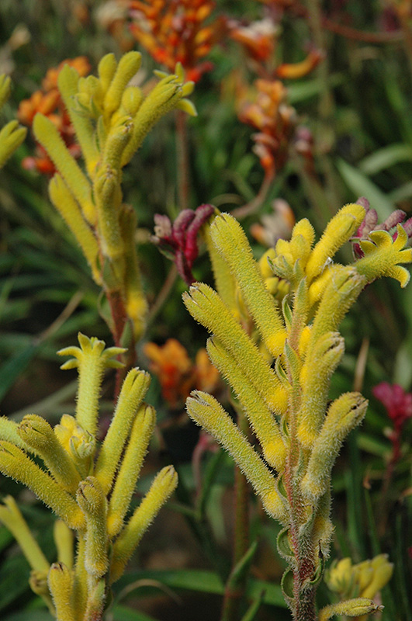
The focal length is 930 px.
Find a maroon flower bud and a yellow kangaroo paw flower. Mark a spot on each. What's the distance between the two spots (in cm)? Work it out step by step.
Maroon flower bud: pixel (181, 237), depth ~ 29.4 cm
Yellow kangaroo paw flower: pixel (249, 280), depth ~ 25.2 cm
Offset in the image plane ~ 2.4 cm
Depth offset = 29.4 - 25.2 = 4.2 cm
Distance = sqrt(offset in the image plane**2 + depth offset**2) = sqrt(2.4**2 + 4.2**2) = 4.8 cm
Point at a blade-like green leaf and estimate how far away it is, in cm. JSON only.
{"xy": [365, 189], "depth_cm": 53.8}
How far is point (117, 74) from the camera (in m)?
0.293
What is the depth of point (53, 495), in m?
0.256
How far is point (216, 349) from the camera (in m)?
0.249
